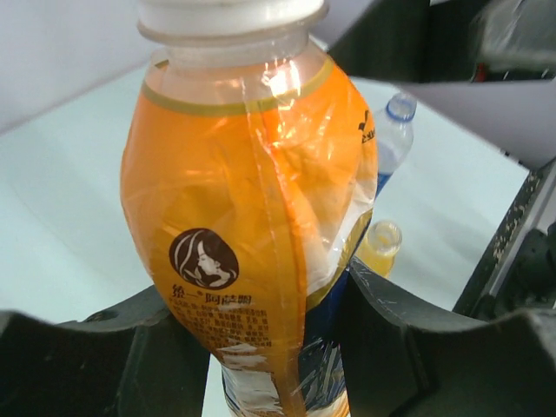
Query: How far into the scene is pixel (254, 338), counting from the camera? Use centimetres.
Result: 8.4 centimeters
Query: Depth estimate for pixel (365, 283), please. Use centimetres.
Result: 9.9 centimeters
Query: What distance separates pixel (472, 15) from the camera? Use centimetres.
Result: 19.4 centimeters
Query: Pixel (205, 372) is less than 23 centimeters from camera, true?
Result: Yes
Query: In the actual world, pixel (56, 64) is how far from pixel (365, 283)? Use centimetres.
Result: 63.7 centimeters
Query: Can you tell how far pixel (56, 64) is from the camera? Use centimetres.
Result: 53.9 centimeters
